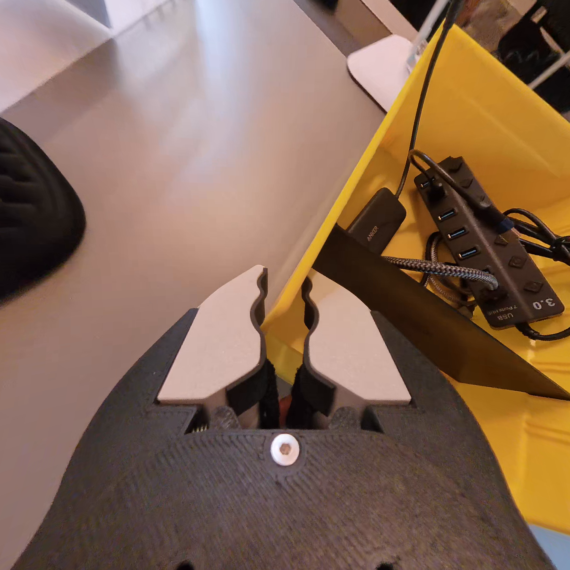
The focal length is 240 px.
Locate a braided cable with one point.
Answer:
[441,268]

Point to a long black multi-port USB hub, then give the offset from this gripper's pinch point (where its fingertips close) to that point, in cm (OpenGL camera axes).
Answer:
(490, 246), offset (17.2, 2.4, -5.5)

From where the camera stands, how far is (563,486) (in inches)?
5.37

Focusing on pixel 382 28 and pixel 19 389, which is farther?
pixel 382 28

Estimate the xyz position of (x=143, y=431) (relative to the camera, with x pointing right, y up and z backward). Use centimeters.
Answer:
(-3.3, -3.4, -5.6)

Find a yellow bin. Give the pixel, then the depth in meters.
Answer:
(336,209), 0.114 meters

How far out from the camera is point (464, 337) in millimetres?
159

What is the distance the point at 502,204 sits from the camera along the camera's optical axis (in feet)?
0.87

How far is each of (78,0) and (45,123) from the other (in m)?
0.12

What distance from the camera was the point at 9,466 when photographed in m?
0.12

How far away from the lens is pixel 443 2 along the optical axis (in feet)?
0.92

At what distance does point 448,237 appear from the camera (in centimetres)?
22.6

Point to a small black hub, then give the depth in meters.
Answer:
[376, 222], 0.225 meters

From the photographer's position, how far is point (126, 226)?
0.571ft

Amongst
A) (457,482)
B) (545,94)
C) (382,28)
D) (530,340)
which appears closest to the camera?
(457,482)

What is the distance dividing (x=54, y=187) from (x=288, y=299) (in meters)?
0.17

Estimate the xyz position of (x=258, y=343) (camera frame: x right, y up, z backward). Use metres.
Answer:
(-0.009, -0.020, -0.080)

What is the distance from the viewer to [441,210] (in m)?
0.23

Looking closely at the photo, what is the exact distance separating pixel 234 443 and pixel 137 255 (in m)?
0.16

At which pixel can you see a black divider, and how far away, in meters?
[416, 324], 0.176 meters

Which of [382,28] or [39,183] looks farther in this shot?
[382,28]

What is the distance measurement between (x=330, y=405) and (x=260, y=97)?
292mm
